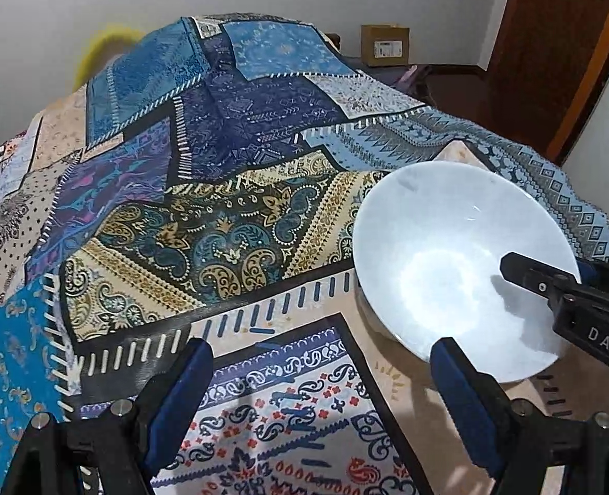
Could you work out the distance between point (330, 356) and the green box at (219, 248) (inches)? I'd need a view that shows the green box, and this one doesn't.
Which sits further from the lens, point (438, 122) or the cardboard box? The cardboard box.
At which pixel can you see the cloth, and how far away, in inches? (217, 212), 8.0 inches
